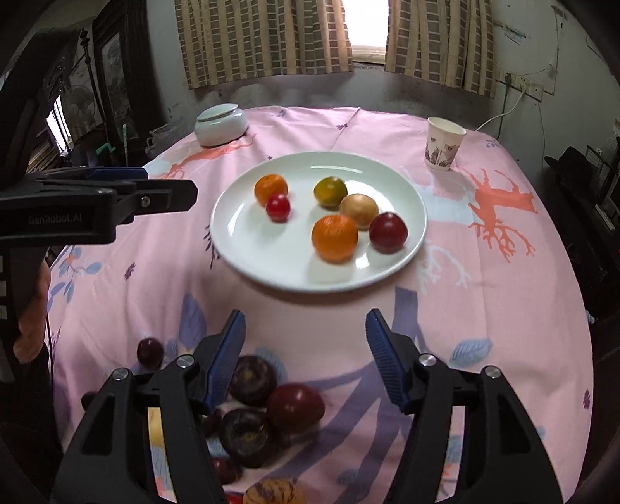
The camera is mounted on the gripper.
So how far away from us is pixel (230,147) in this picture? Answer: Depth: 476 mm.
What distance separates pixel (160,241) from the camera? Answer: I'd estimate 298 mm.
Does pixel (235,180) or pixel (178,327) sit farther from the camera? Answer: That would be pixel (235,180).
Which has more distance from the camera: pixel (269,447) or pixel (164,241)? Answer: Farther: pixel (164,241)
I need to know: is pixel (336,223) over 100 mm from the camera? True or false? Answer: true
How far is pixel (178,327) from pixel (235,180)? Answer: Close to 207 mm.
